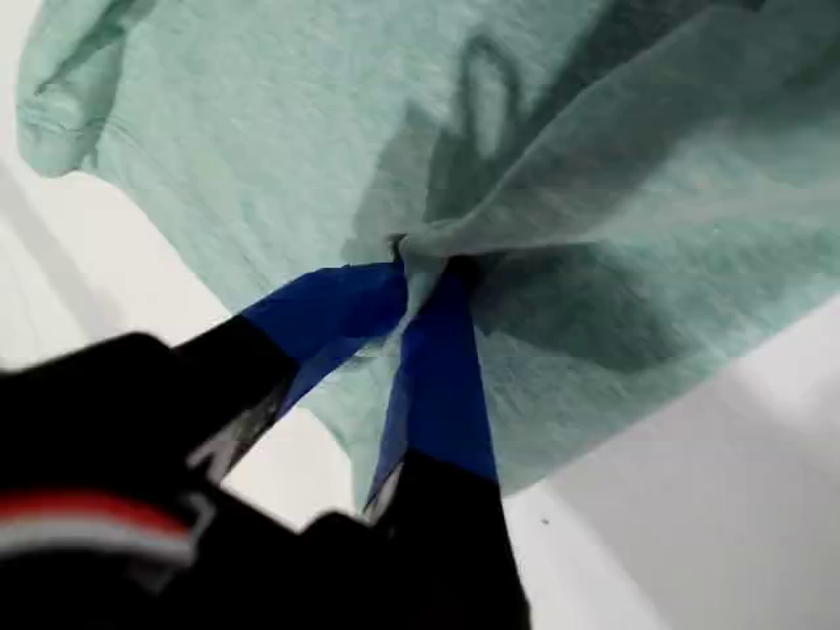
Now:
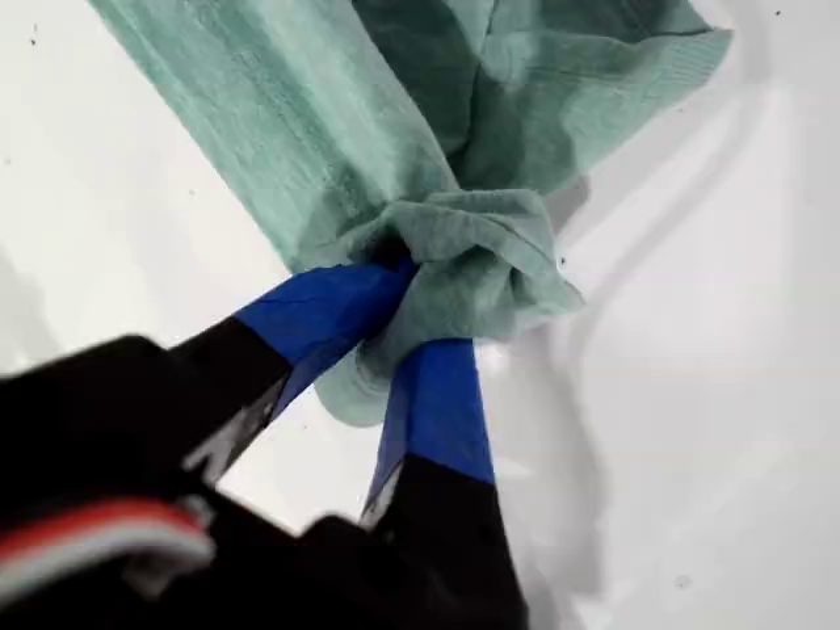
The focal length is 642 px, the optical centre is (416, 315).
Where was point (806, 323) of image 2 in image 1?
out of view
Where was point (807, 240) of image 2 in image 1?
out of view
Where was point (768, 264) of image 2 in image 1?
out of view
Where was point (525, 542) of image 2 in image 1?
out of view
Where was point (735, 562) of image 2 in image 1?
out of view
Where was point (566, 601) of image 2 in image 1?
out of view
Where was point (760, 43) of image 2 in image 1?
out of view
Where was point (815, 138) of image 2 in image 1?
out of view
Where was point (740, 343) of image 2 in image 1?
out of view
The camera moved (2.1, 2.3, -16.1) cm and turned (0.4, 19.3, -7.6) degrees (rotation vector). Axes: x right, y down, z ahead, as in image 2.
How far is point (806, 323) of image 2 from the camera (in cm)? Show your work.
In image 1: out of view, so can't triangulate
Estimated depth ≈ 22.8 cm
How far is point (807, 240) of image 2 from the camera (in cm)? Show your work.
In image 1: out of view, so can't triangulate
Estimated depth ≈ 22.0 cm
